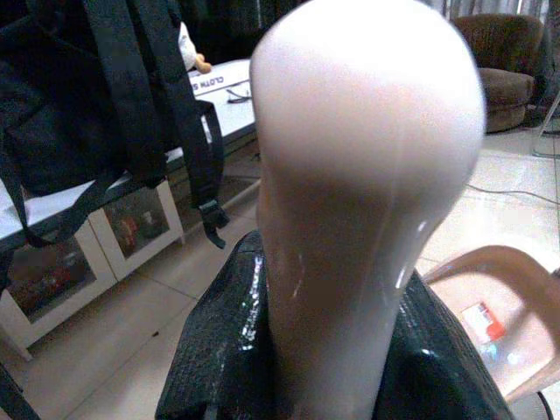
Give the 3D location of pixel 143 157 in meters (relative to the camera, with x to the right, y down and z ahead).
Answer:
(-0.172, -0.066, 0.440)

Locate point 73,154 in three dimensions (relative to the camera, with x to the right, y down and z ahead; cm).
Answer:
(-27.5, -7.4, 46.6)

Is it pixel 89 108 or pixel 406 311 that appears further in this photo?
pixel 89 108

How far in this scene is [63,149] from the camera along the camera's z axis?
0.459m

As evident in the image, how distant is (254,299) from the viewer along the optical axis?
0.061 meters

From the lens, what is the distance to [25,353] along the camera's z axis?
1.037m

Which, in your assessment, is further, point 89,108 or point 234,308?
point 89,108

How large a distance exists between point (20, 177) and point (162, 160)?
0.585 feet

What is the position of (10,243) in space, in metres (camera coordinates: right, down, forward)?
(-0.305, 0.038, 0.397)

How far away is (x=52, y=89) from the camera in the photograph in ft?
1.407

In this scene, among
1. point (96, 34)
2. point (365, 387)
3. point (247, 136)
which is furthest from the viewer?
point (247, 136)

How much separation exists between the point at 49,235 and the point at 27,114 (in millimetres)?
152

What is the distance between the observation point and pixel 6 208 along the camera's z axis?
0.451 m

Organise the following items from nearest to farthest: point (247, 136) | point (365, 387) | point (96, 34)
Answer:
point (365, 387) < point (96, 34) < point (247, 136)

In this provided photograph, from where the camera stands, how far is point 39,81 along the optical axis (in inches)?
16.62

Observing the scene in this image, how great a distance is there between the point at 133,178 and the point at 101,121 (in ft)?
0.270

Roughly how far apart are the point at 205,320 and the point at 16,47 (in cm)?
48.8

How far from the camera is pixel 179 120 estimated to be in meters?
0.451

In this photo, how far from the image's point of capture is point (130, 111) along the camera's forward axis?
1.333 ft

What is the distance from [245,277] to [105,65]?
396 millimetres

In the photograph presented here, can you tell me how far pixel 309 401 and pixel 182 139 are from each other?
1.437 ft

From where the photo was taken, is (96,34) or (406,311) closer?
(406,311)

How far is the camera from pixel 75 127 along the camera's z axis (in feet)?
1.492
